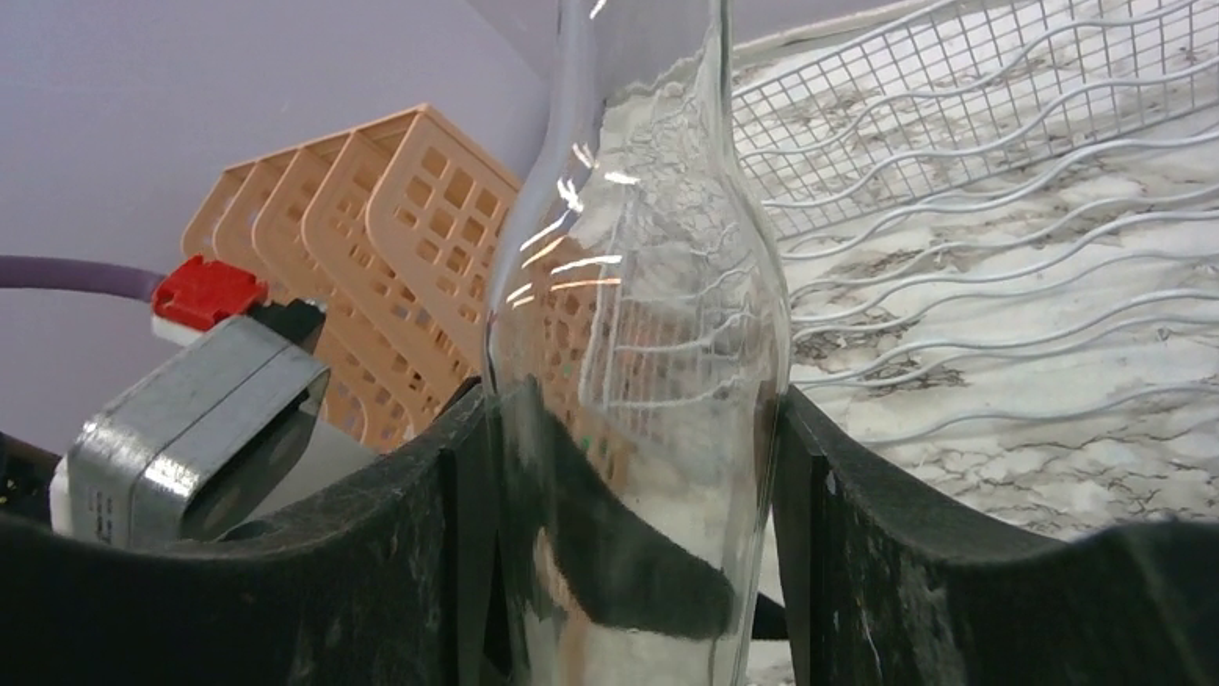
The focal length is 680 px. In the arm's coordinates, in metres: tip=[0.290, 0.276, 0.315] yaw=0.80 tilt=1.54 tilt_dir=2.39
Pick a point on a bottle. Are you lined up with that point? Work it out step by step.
Bottle: pixel (638, 293)
Where the gripper would land if lowered vertically: (992, 645)
Offset right in the picture ≈ 0.022 m, after correcting for the viewing angle (in raw pixels, the point is left of the landing spot)
Offset up in the picture ≈ -0.001 m
Picture right, in the arm's axes = (cos(yaw), sin(yaw)) = (cos(0.80), sin(0.80)) = (0.697, 0.717)
Picture up, in the arm's axes = (-sin(yaw), cos(yaw)) = (-0.717, 0.697)
Move = offset right · picture right + offset up · picture up = 0.022 · (0.697, 0.717) + (-0.001) · (-0.717, 0.697) = (0.016, 0.015) m
New position = tip + move = (0.290, 0.276) + (0.016, 0.015) = (0.306, 0.291) m
Length of the move = √(0.016² + 0.015²) = 0.022 m
Lined up (within 0.02 m)? 0.022 ≥ 0.02, so no
